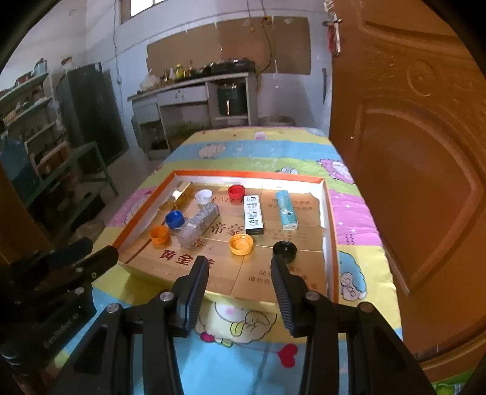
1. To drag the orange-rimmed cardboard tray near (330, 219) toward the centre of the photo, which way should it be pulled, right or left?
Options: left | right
left
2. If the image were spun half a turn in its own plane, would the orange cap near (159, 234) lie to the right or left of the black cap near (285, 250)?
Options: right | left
right
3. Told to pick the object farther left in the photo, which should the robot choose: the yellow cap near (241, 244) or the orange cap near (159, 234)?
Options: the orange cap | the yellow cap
the orange cap
